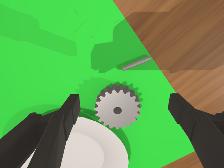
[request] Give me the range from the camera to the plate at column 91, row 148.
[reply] 0.221 metres
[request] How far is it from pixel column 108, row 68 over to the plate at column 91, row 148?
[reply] 0.124 metres
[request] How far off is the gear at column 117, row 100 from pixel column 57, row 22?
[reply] 0.108 metres
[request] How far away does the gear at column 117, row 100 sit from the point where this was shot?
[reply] 0.175 metres
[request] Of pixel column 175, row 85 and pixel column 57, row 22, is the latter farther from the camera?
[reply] no
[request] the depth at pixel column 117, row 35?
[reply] 0.164 metres
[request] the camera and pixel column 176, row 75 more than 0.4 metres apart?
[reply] no
